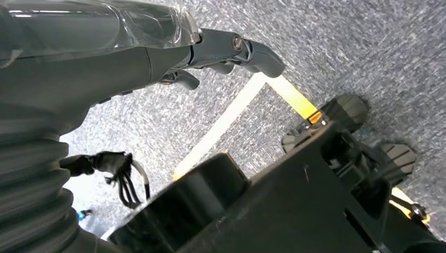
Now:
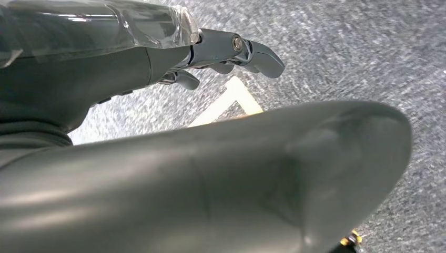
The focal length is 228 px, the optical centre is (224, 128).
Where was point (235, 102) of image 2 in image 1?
[266, 84]
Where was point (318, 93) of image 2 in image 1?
[355, 62]
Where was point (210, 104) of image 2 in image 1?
[237, 94]
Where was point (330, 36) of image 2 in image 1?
out of view
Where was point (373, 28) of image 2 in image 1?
out of view
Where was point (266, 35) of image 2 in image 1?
[287, 10]
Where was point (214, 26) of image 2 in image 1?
[231, 12]
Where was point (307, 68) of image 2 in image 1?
[338, 37]
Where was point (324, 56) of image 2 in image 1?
[357, 20]
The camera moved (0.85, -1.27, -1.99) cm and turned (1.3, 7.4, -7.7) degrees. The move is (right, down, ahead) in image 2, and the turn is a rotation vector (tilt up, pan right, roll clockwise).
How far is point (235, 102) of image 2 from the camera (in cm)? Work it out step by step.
In image 1: (266, 84)
Lens distortion: small
With the camera's turn undone = (266, 84) rotated by (-1.3, -7.4, 7.7) degrees = (241, 94)
Disparity in y = 94 − 102 = -8 px, too small to triangulate
Depth by eye ≈ 64.7 cm
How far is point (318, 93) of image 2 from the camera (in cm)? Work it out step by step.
In image 1: (355, 62)
Lens distortion: small
With the camera's turn undone = (355, 62) rotated by (-1.3, -7.4, 7.7) degrees = (324, 87)
Disparity in x = 324 − 318 = 6 px, too small to triangulate
Depth by eye ≈ 57.1 cm
